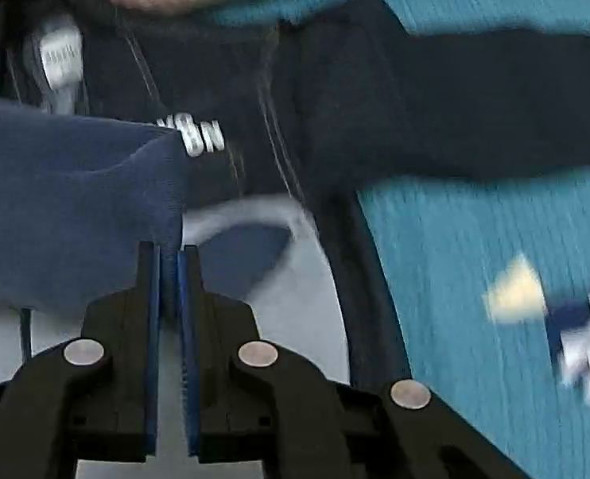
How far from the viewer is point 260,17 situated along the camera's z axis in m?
0.444

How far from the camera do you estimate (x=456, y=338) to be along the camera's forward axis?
272 millimetres

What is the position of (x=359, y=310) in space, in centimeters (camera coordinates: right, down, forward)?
(3.9, 4.3, 28.9)

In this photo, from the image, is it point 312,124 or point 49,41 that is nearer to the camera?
point 312,124

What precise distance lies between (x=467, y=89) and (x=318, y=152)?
0.123m

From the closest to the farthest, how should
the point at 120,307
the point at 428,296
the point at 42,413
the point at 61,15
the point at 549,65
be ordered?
the point at 42,413 → the point at 120,307 → the point at 428,296 → the point at 549,65 → the point at 61,15

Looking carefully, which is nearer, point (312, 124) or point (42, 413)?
point (42, 413)

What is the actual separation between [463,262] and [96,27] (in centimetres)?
39.5

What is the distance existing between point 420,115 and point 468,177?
0.182ft

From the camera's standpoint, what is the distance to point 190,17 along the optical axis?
1.471 feet

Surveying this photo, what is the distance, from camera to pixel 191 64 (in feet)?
1.385

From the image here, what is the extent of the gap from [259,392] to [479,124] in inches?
11.50

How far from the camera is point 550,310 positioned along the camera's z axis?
26.7 cm

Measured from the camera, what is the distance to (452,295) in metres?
0.285

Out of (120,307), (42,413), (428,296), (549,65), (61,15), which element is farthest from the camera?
(61,15)

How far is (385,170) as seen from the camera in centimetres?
32.7

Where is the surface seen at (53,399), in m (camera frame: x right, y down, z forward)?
(-0.035, 0.026, 0.066)

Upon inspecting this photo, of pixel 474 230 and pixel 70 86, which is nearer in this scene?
pixel 474 230

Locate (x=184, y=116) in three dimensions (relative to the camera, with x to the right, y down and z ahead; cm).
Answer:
(-9.1, -10.3, 39.3)

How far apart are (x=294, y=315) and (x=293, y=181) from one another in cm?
9.8

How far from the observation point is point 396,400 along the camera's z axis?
7.8 centimetres

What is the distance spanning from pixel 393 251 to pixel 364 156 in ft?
0.221

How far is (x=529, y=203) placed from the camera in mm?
300
